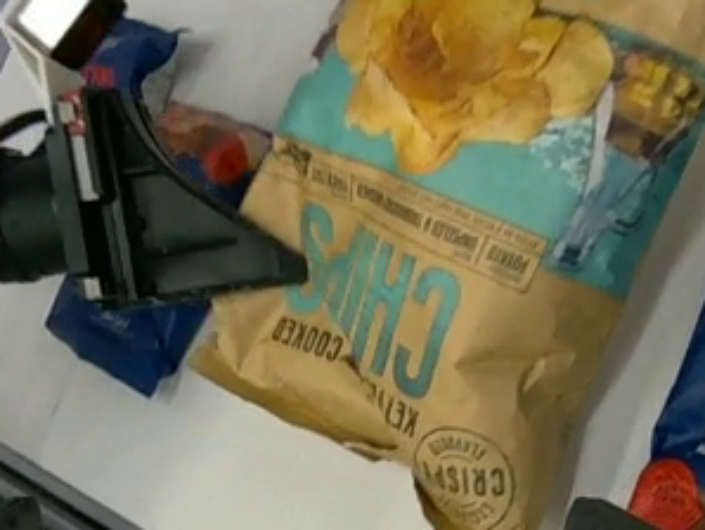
### What's the range from the camera to the spot at (152, 27)? I need it in metres. Roughly is fine.
0.69 meters

### Is the distance from the camera to the spot at (233, 370) greater than the distance to the spot at (502, 263)? (yes/no)
yes

### How much further from the camera does the spot at (223, 495) appear to be than the spot at (609, 429)? I need it in metres. Roughly is fine.
0.11 meters

### Range to the spot at (386, 408)? I need it in metres. Roughly is fine.
0.39 meters

### In three-dimensional space, how far apart are the spot at (386, 408) and the spot at (233, 370)? I need it in metres. Roughly is fine.
0.09 meters

### what depth is the spot at (623, 360) at
I need it in metres. Roughly is fine.
0.40 meters

